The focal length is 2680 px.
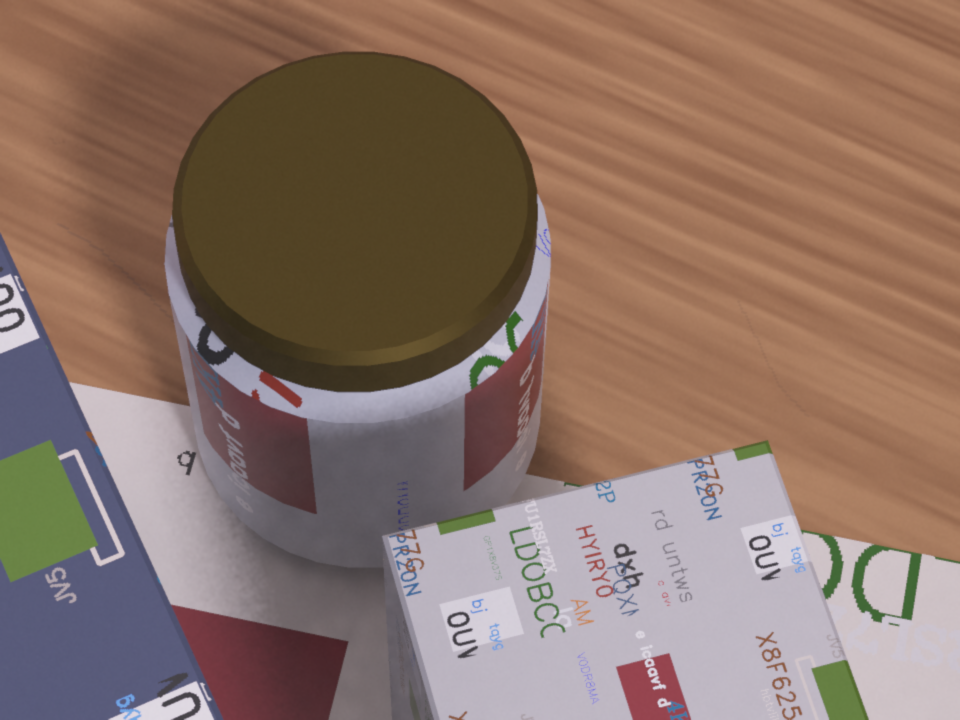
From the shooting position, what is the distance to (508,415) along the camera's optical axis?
1.781 ft

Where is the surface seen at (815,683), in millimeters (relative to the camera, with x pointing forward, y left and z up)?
(422, -53, -51)

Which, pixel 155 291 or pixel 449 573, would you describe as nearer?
pixel 449 573

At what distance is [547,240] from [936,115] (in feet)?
0.482

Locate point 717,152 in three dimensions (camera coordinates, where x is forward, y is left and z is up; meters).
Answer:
(0.632, -0.056, 0.049)

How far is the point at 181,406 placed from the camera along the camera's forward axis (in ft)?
1.964

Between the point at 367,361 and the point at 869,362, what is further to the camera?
the point at 869,362

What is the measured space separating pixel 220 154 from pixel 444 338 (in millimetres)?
59

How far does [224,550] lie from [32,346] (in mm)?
238

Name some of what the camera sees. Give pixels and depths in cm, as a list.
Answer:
- jar (359,302): 50.2 cm

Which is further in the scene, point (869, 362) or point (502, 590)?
point (869, 362)

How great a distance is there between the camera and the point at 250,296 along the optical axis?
0.502m

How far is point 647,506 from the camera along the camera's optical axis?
0.436 m

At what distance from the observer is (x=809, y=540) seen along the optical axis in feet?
1.920

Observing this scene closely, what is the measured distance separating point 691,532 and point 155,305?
0.694 feet

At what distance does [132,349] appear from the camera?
606 mm

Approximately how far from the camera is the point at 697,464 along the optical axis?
44.0 centimetres

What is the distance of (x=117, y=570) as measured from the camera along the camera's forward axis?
33.4 centimetres
